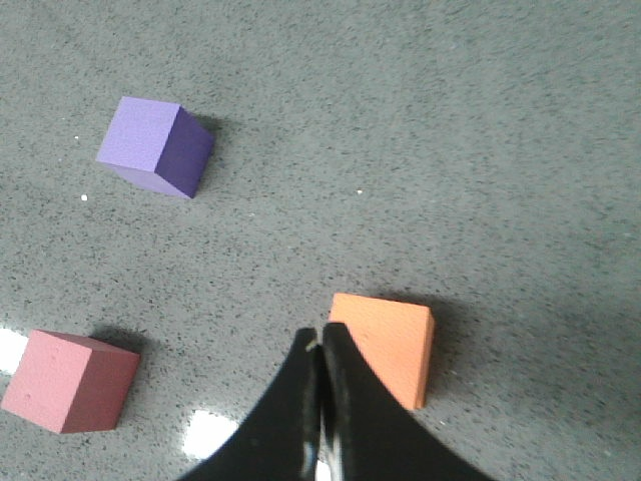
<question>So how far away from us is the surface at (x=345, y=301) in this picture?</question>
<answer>Roughly 30.6 centimetres.</answer>
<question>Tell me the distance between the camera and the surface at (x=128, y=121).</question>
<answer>Roughly 40.8 centimetres.</answer>
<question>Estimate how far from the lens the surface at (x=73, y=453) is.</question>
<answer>Roughly 39.5 centimetres.</answer>
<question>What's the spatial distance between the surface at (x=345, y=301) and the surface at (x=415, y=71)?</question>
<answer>Roughly 21.8 centimetres.</answer>
